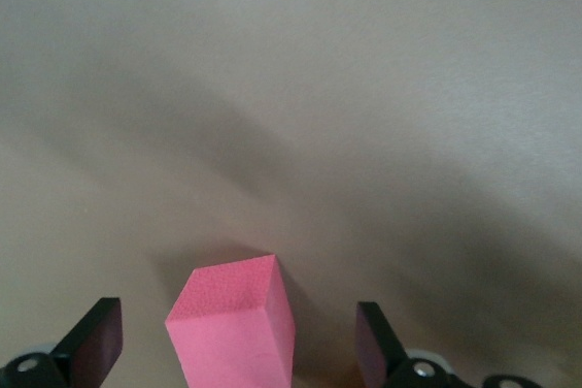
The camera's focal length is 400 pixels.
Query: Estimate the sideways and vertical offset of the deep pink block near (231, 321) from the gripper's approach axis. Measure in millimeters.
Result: Left by 8 millimetres, then down by 26 millimetres.
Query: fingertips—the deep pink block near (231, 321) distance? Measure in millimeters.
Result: Around 60 millimetres.
